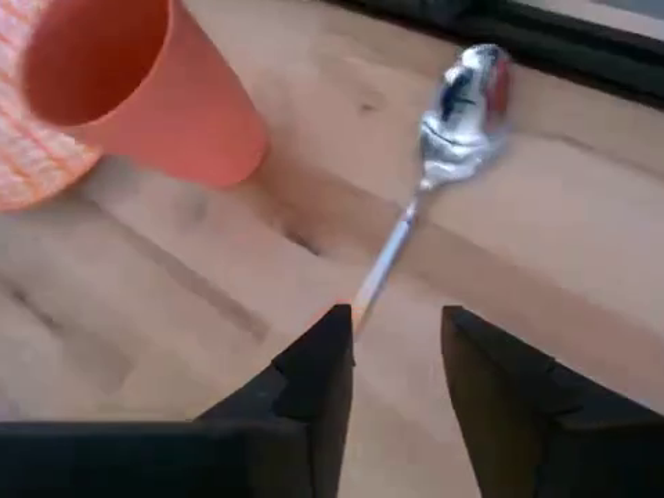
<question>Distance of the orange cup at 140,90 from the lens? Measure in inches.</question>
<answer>The orange cup at 140,90 sits about 6.8 in away.</answer>
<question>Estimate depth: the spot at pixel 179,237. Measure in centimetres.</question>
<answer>Looks like 28.1 cm.</answer>
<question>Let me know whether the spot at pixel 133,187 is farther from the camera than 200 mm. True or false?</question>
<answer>true</answer>
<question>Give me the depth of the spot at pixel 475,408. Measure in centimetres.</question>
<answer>It's 8.4 cm away.</answer>
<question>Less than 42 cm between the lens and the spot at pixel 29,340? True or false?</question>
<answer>true</answer>
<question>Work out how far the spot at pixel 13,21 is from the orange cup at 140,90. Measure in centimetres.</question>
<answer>29.1 cm</answer>
